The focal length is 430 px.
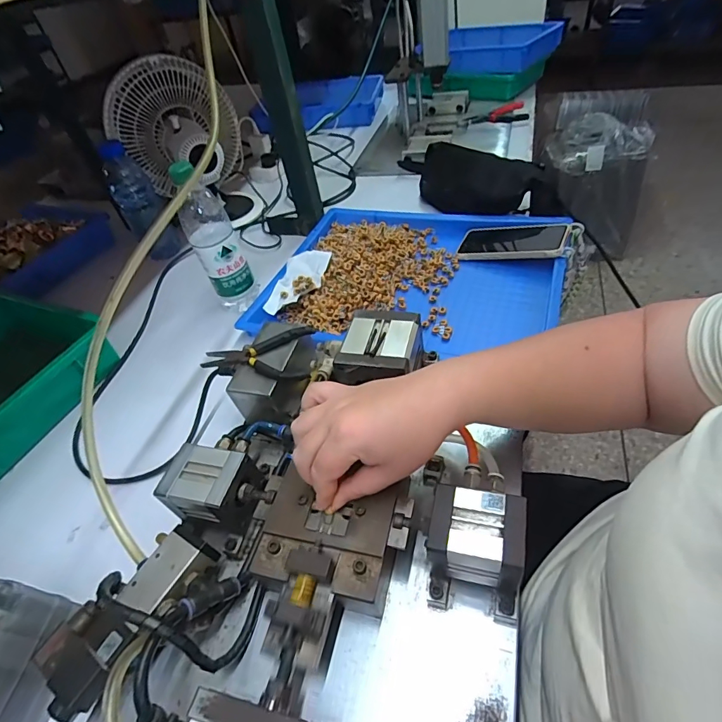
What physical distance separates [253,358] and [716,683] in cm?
40.8

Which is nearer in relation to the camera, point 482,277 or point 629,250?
point 482,277

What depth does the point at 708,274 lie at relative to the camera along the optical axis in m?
1.664

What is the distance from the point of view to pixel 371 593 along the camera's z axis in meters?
0.306

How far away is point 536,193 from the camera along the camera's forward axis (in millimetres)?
713

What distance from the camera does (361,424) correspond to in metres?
0.306

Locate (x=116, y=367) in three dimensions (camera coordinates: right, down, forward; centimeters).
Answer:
(-36.5, 1.0, 65.4)

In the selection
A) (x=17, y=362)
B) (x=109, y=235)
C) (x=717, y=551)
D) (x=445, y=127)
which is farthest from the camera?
(x=445, y=127)

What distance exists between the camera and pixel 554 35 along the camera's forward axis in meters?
1.252

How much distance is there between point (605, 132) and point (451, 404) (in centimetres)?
171.4

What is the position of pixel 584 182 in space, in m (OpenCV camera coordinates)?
(0.841, -0.674, 1.598)

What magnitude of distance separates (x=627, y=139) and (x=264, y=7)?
1476mm

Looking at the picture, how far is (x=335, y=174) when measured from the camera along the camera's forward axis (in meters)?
1.009

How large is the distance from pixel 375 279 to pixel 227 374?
0.277m

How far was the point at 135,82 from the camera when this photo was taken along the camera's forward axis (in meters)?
0.769

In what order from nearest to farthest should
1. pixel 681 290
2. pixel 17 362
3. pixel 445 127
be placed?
pixel 17 362 < pixel 445 127 < pixel 681 290

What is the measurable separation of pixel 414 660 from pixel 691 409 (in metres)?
0.272

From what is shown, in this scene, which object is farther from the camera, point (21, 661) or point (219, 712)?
point (21, 661)

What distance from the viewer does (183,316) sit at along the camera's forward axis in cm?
70.8

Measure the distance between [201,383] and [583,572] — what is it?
44.4cm

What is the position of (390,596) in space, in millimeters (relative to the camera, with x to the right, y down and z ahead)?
(24, 189, 343)

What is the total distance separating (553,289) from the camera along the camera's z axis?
594 mm

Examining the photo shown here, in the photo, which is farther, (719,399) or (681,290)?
(681,290)
